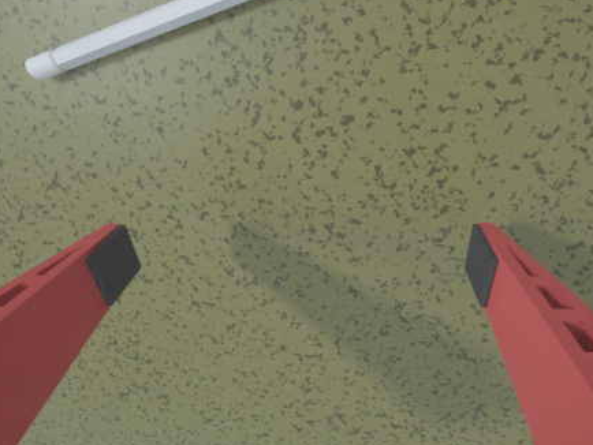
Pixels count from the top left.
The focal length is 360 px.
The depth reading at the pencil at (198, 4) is 0.107 meters.
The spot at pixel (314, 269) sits 0.146 meters from the camera.
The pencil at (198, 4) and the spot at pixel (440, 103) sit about 0.079 meters from each other.
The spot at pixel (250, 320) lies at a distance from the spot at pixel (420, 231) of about 0.085 meters.
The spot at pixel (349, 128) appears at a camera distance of 0.118 meters.
